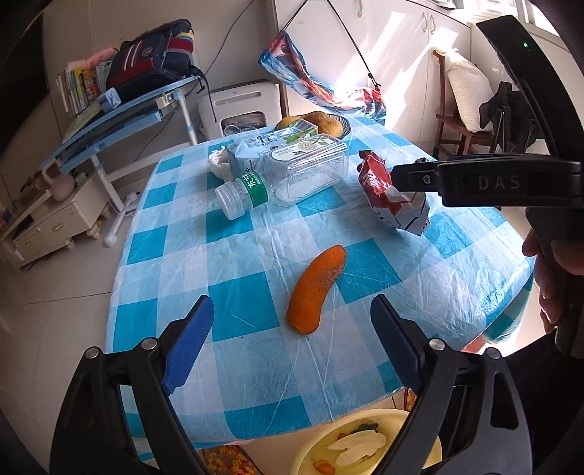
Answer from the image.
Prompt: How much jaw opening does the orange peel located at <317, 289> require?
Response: ~2.5 cm

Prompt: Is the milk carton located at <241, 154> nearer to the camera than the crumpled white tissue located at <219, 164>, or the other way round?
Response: the milk carton

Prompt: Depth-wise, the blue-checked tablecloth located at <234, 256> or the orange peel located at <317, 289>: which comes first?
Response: the orange peel

